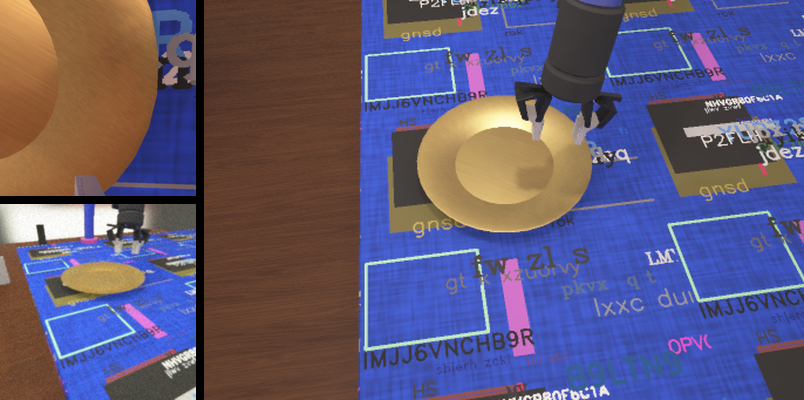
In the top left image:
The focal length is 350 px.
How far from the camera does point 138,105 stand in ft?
0.58

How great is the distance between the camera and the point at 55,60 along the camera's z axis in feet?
0.59

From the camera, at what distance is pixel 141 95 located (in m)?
0.17

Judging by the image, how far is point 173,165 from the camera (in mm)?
215

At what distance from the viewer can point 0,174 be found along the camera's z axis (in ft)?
0.71

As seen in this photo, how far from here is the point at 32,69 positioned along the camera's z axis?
184 mm

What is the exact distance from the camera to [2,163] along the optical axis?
0.21 meters
